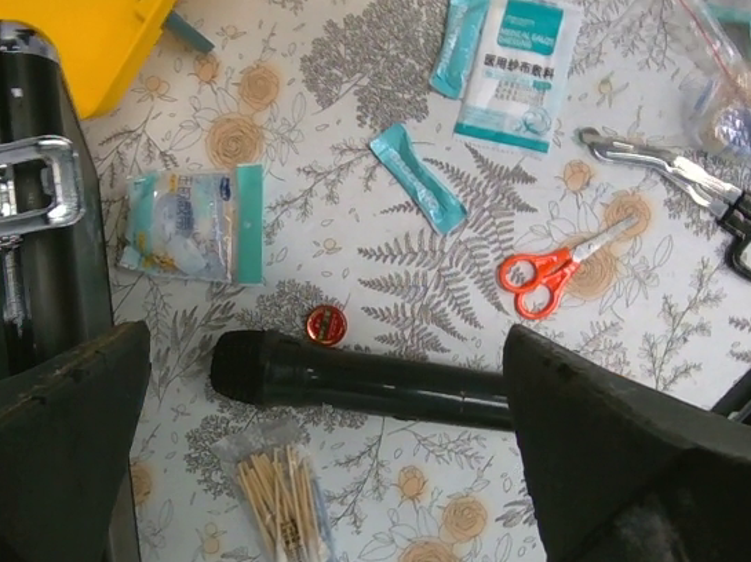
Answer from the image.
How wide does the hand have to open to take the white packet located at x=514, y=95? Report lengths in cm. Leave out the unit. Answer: 5.9
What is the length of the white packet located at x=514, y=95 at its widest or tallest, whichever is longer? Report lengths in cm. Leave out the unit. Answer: 9.2
